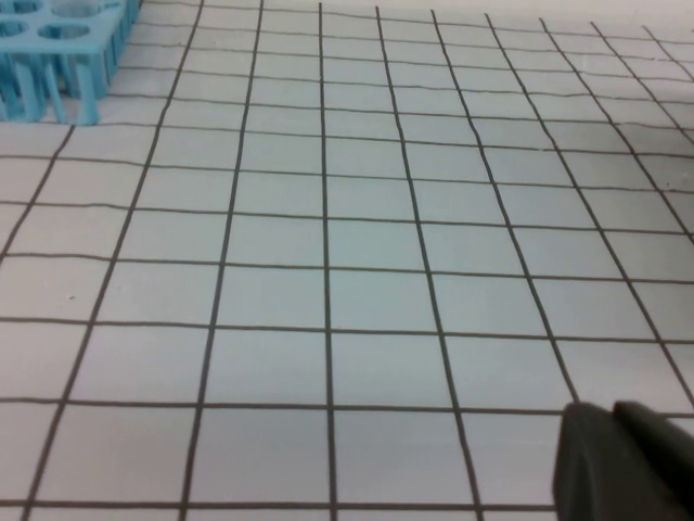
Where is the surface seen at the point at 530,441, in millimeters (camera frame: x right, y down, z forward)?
(71, 64, 244)

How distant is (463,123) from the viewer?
16.48 inches

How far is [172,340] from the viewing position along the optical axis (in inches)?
10.35

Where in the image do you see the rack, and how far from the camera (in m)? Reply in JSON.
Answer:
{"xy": [76, 33], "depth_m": 0.356}

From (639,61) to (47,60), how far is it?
42.6cm

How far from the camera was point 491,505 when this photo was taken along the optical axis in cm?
22.3

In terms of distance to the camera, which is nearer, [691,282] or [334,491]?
[334,491]

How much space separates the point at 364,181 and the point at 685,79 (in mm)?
299

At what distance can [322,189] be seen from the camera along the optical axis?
0.35 meters

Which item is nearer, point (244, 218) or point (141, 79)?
point (244, 218)

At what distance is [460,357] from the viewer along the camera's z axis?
0.888 ft

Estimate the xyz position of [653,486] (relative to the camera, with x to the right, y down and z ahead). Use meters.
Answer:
(0.040, 0.028, 0.084)

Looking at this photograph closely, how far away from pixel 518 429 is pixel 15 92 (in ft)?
1.03

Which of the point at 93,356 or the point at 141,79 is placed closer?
the point at 93,356

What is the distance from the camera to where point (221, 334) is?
0.27 m

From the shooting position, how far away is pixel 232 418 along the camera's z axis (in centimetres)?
23.9

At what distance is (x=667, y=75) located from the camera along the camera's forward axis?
0.50 meters

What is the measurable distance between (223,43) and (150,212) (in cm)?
19.8
